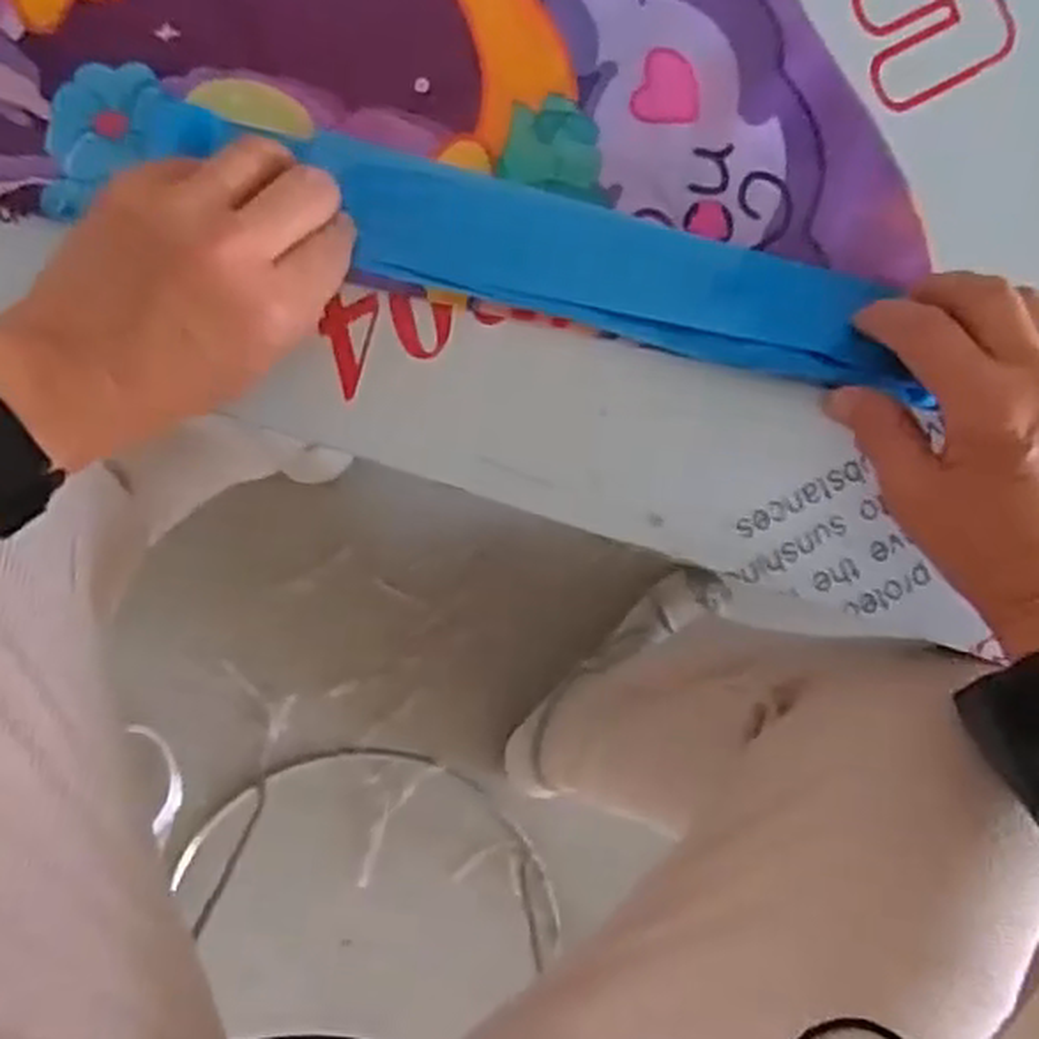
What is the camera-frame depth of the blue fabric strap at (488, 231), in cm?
42.3
